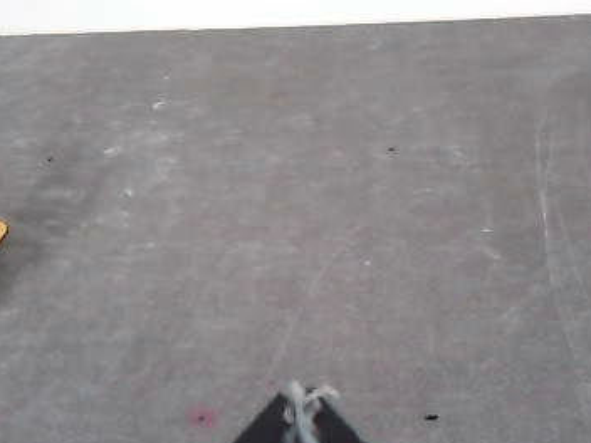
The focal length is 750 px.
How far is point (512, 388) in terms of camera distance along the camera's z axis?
29.9 centimetres

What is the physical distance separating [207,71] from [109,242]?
0.872 feet

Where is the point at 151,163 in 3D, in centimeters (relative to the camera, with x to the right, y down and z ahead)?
(-9.2, -3.7, 48.9)

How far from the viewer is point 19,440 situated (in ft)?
0.938

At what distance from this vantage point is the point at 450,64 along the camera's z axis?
0.630 m

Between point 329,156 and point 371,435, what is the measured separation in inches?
9.51

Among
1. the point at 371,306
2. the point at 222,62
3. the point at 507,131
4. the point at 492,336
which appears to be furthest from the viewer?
the point at 222,62

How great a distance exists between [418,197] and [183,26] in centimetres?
39.8

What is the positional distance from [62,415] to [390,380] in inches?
5.16

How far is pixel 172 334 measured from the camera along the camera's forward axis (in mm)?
336

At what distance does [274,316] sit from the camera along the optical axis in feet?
1.134

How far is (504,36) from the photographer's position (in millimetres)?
687

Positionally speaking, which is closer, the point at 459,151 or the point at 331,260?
the point at 331,260

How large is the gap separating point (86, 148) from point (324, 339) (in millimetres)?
259

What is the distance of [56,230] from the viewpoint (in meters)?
0.421

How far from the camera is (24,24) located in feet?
2.454

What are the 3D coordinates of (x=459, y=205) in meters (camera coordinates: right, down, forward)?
(0.093, -0.009, 0.427)

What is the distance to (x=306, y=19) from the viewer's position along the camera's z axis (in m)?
0.741

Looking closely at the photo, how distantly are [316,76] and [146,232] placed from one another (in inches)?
10.10

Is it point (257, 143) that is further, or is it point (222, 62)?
point (222, 62)

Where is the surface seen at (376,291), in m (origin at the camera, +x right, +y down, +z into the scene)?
(0.039, 0.033, 0.360)

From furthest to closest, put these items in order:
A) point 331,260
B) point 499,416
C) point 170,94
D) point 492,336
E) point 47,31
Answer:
point 47,31, point 170,94, point 331,260, point 492,336, point 499,416

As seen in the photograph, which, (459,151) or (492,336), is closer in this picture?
(492,336)
